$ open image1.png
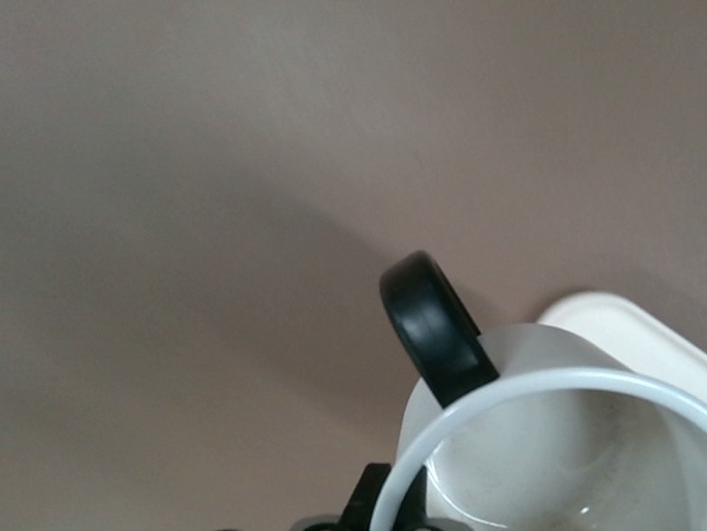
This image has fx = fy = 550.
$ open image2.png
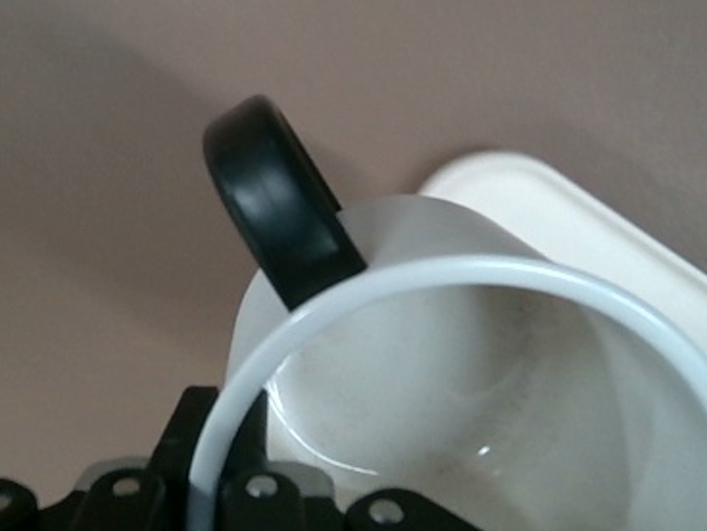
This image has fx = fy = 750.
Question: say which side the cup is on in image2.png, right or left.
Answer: right

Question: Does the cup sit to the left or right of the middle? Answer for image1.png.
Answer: right

